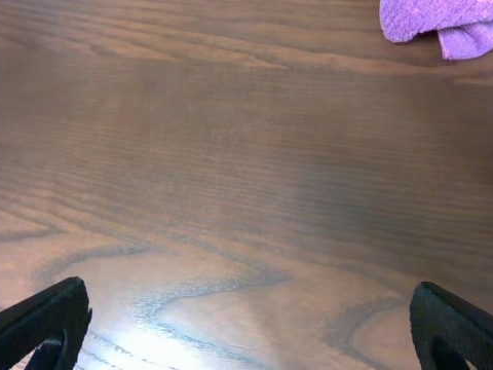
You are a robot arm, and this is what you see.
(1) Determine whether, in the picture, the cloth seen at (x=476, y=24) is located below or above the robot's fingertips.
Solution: In the picture, the cloth seen at (x=476, y=24) is above the robot's fingertips.
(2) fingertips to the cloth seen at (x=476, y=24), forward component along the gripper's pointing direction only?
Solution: About 8.6 inches.
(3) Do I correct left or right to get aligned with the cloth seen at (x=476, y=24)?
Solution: Right for the cloth seen at (x=476, y=24).
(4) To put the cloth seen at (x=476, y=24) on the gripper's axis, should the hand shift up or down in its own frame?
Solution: It's up.
